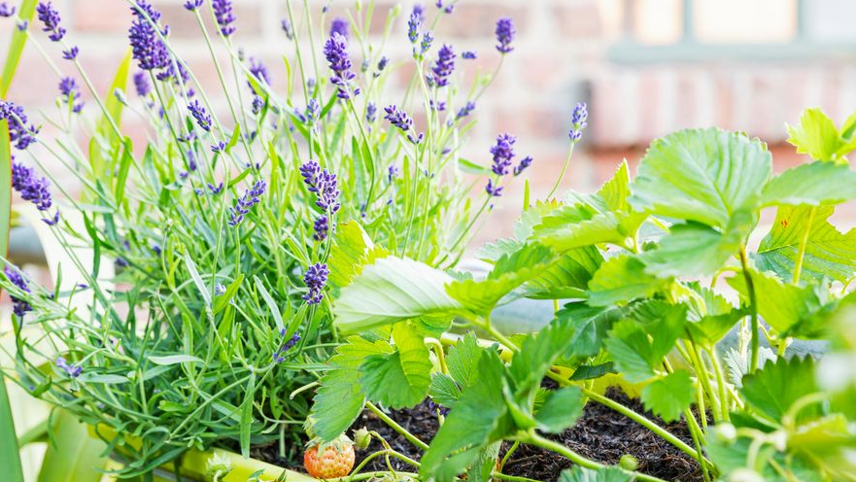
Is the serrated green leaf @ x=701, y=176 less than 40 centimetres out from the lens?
Nope
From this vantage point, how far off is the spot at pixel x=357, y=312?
~67.6 centimetres
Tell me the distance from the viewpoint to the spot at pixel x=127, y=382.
~90.3 centimetres
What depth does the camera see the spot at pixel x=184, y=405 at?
~86.2 centimetres
